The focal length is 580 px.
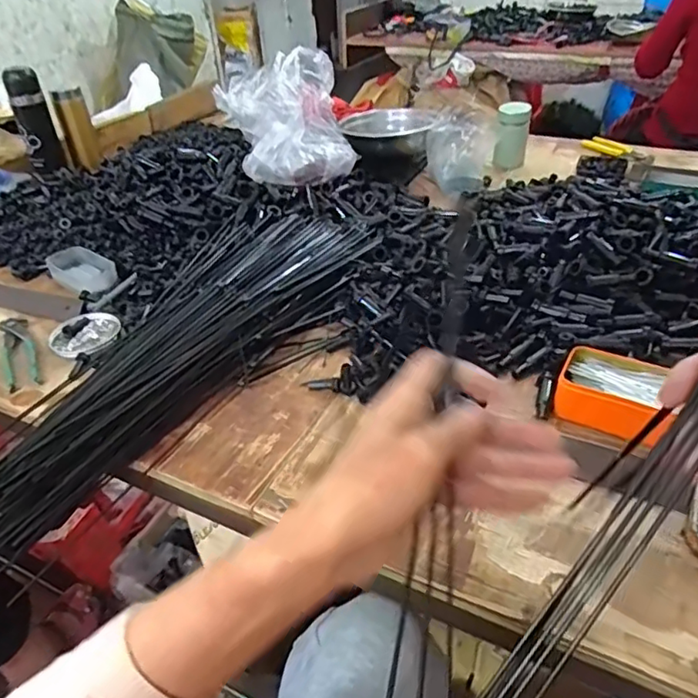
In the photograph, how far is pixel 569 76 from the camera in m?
2.098

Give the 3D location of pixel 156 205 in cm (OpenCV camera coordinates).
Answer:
(-34.1, -25.4, 101.8)

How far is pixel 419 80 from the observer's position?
236.9 centimetres

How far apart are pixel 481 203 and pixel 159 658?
88.9 cm

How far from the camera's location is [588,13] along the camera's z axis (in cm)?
216.6

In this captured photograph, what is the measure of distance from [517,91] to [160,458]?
227.9 centimetres

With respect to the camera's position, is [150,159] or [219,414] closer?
[219,414]

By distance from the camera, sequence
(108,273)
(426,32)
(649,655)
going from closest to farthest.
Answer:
1. (649,655)
2. (108,273)
3. (426,32)

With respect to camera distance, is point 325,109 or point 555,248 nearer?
point 555,248

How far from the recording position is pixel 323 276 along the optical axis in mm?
790

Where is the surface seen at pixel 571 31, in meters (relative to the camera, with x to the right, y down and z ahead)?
(0.806, -1.150, 2.088)

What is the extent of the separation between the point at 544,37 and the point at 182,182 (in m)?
1.672

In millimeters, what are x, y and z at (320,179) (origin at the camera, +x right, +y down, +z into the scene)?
(-52, -302, 1028)

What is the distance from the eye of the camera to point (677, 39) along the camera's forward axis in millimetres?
1552

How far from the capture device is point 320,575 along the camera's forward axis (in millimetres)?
267

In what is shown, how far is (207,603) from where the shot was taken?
26.7cm

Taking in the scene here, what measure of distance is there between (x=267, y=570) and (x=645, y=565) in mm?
376

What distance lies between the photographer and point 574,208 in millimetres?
845

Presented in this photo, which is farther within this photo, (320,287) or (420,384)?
(320,287)

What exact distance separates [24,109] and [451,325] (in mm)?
945

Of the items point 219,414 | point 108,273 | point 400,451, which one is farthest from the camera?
point 108,273

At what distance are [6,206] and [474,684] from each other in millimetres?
1230

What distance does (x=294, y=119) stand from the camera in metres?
0.996
